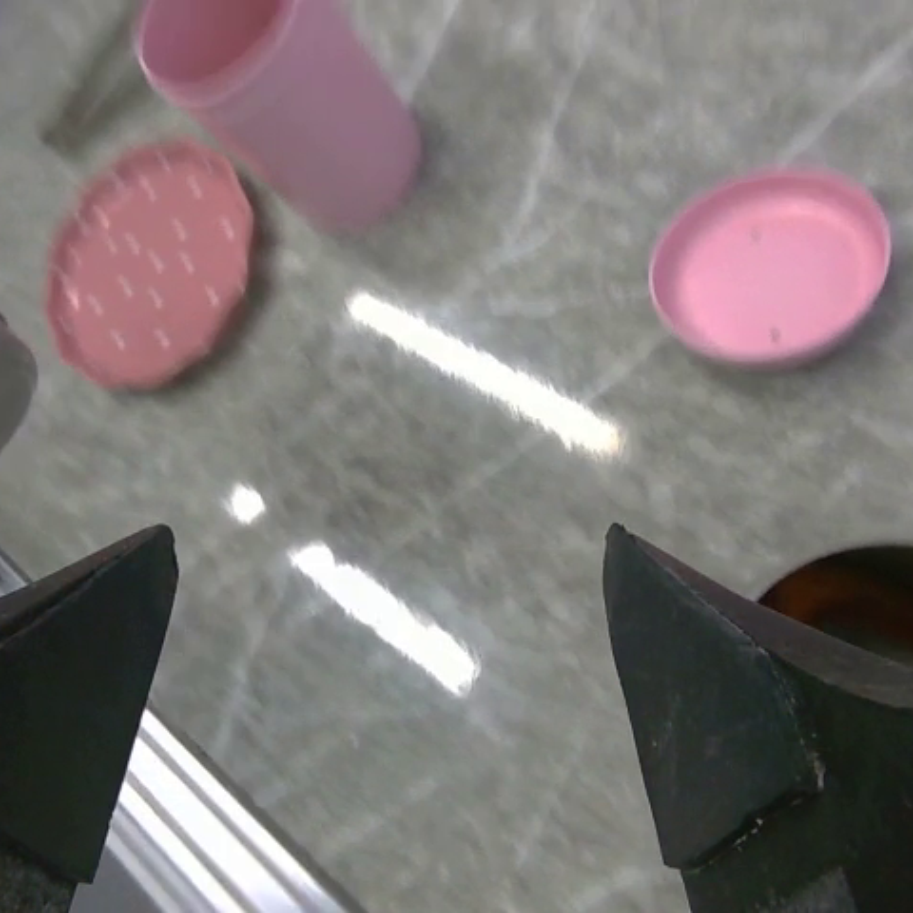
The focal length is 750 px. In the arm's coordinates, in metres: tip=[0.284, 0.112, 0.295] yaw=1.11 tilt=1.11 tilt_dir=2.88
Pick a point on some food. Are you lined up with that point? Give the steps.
Food: at (832, 602)
Going straight down, the gripper lands at: (604, 580)
Gap right in the image ≈ 0.108 m
Gap up in the image ≈ -0.011 m
Image right, in the arm's axes = (cos(yaw), sin(yaw)) = (cos(1.11), sin(1.11)) = (0.445, 0.896)
Image up, in the arm's axes = (-sin(yaw), cos(yaw)) = (-0.896, 0.445)
Move = gap right · image right + gap up · image up = 0.108 · (0.445, 0.896) + (-0.011) · (-0.896, 0.445) = (0.058, 0.092) m
Goal = tip + move = (0.284, 0.112) + (0.058, 0.092) = (0.342, 0.204) m
Length of the move = √(0.058² + 0.092²) = 0.109 m
Lined up (within 0.02 m)? 0.109 ≥ 0.02, so no
